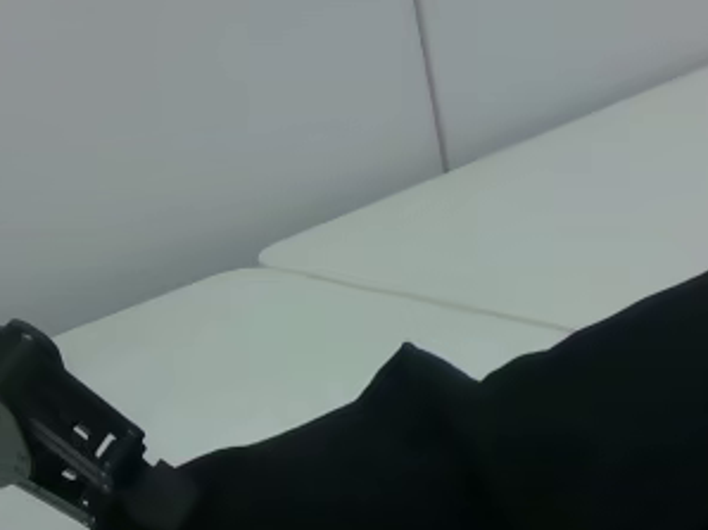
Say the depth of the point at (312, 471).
Maybe 0.558 m.
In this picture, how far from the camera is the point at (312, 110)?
0.957 m from the camera.
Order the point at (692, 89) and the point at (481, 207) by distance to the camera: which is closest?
The point at (481, 207), it seems.
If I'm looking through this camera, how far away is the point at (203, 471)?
Roughly 0.568 m.
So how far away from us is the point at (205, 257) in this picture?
Depth: 0.934 m.
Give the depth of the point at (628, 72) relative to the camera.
Looks like 1.090 m.
